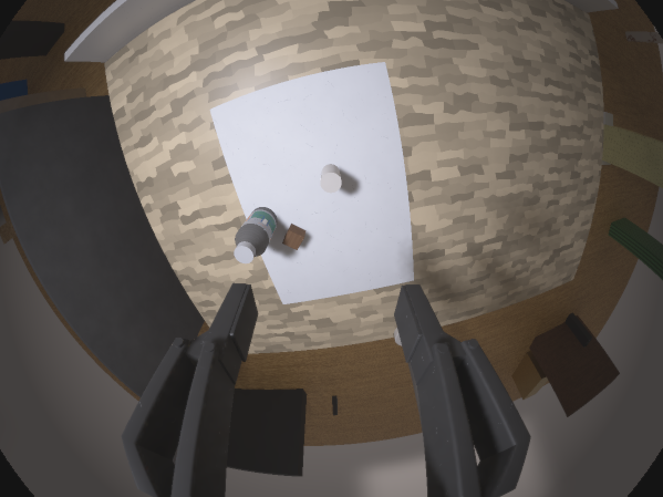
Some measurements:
The depth of the surface at (466, 266) exceeds that of the bottle at (255, 235) by 151 mm.
The picture puts the cube at (293, 237) at a depth of 423 mm.
Between the surface at (200, 206) and the cylinder at (330, 178), the greater distance from the camera belongs to the surface at (200, 206).
In this image, the depth of the surface at (443, 43) is roughly 273 mm.
The straight-line distance between the cylinder at (330, 178) and the cube at (293, 237) is 136 mm.
The 3D distance between the surface at (102, 137) and the bottle at (255, 235) comes to 606 mm.
The surface at (102, 137) is at a depth of 410 mm.
